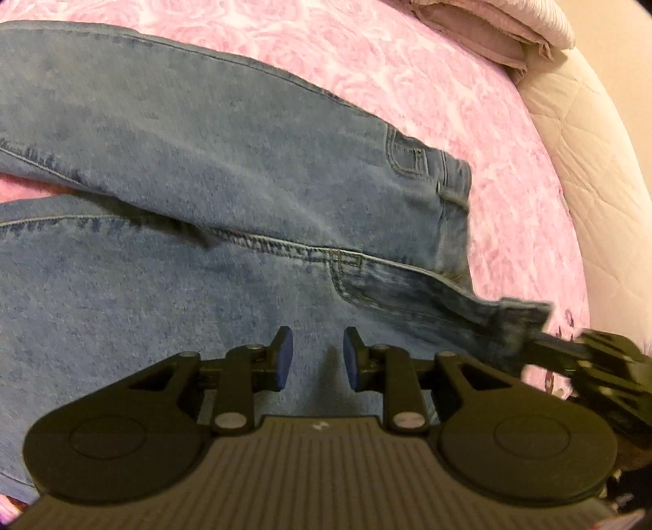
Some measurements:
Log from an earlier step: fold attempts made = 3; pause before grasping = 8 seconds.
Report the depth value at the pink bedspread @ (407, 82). Close to 0.364 m.
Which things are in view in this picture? In view are blue jeans, a pink patterned bed covering, a cream quilted surface, folded pale fabric and dark robot grippers.
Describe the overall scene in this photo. A pair of blue denim jeans is laid out on a pink, rose-patterned bed covering, with a cream quilted surface at the right. A black gripper with two fingers is in the foreground, and another dark gripper at the right is at the waist end of the jeans.
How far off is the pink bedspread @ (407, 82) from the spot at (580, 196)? Approximately 0.542 m.
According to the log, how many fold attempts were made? The log says 3 fold attempts were made.
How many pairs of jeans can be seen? There is one pair of jeans.
